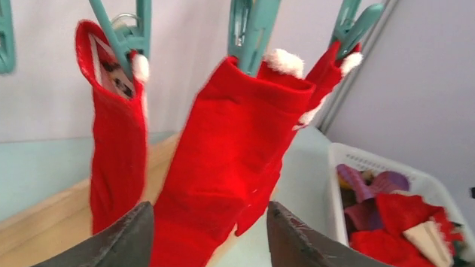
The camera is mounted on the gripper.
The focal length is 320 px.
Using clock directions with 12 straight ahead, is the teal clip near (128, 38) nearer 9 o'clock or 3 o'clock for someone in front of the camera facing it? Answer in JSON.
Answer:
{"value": "3 o'clock"}
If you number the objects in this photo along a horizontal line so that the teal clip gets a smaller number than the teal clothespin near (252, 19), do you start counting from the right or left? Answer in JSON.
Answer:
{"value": "left"}
